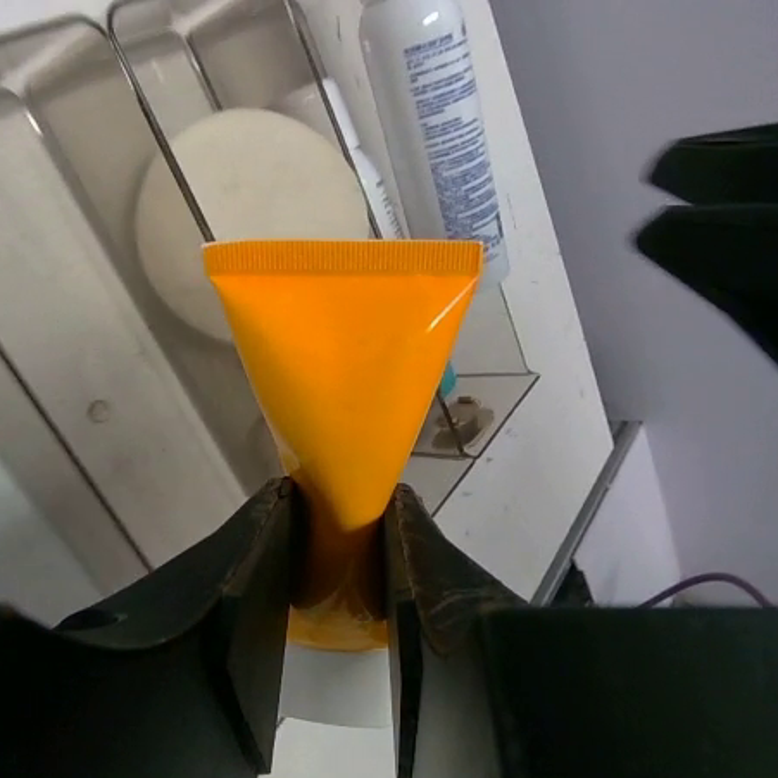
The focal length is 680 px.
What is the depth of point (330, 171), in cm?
26.1
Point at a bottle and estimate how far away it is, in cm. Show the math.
Pixel: (413, 38)
Edge pixels: (388, 150), (483, 133)
Size in the image = sqrt((483 - 388)**2 + (150 - 133)**2) = 97 px
True size ~ 4.1 cm
Depth = focal length * true size / size in the image = 680 * 4.1 / 97 = 28.7 cm
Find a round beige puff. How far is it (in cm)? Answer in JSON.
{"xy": [266, 176], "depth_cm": 25.6}
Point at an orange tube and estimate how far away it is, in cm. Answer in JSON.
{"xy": [344, 326], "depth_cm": 12.0}
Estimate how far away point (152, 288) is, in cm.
27.3
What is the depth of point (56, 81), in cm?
24.1
